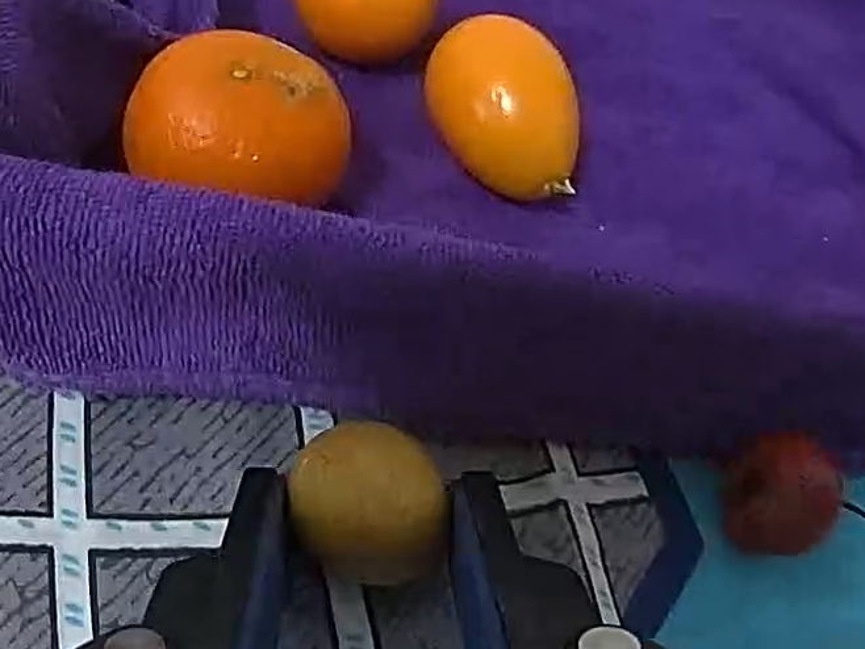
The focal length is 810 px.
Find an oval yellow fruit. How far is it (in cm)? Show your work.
Pixel: (501, 104)
Opposite edges: (434, 125), (576, 92)
Apparent size = √((576 - 434)² + (125 - 92)²) = 146 px
True size ≈ 3.0 cm
Distance = focal length × true size / apparent size = 810 × 3.0 / 146 = 16.6 cm
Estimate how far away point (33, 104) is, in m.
0.121
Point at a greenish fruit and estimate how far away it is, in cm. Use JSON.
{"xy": [366, 518], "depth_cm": 10.8}
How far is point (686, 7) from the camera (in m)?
0.247
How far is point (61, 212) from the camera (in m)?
0.108
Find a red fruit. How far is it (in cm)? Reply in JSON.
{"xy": [778, 493], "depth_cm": 12.3}
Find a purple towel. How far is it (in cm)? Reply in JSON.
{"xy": [640, 218], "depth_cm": 17.7}
